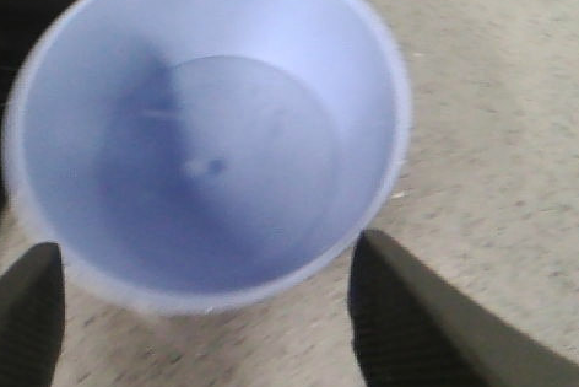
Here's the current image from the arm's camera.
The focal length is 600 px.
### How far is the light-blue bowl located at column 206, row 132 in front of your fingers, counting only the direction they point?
16.7 centimetres in the pointing direction.

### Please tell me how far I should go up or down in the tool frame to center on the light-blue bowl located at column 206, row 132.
Move the gripper 3.7 centimetres down.

